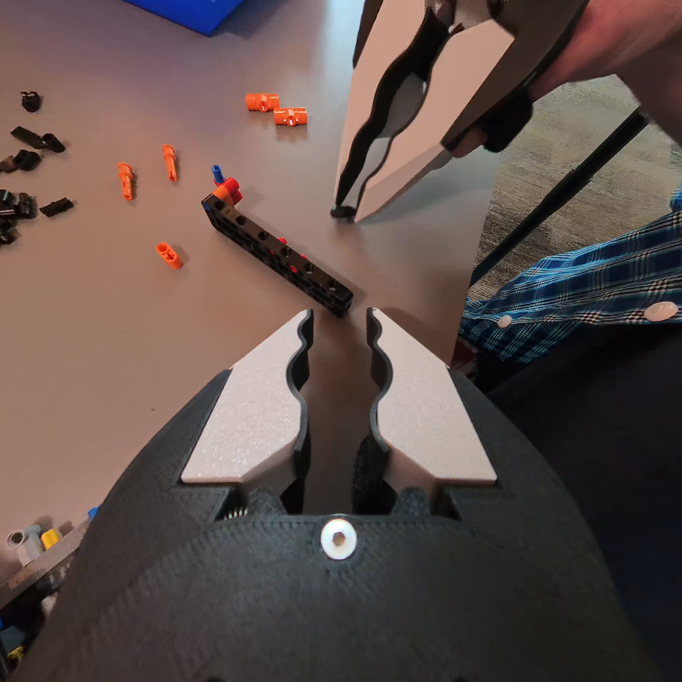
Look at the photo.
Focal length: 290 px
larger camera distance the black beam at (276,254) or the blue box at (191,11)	the blue box
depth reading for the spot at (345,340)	17.1 cm
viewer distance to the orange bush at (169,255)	17.0 cm
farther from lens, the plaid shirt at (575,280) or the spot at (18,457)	the plaid shirt at (575,280)
